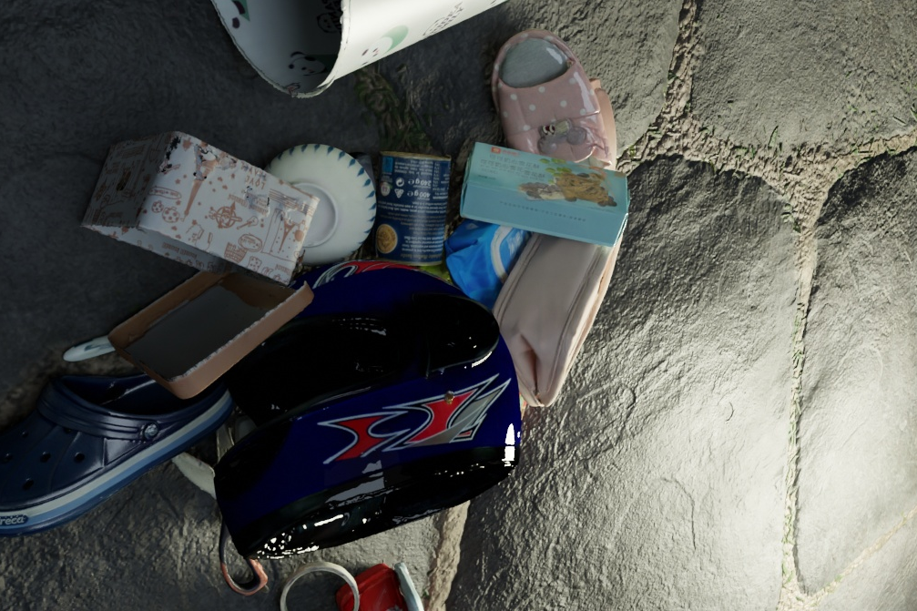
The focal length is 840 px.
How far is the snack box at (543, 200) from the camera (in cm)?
88.9
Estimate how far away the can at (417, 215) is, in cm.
85.9
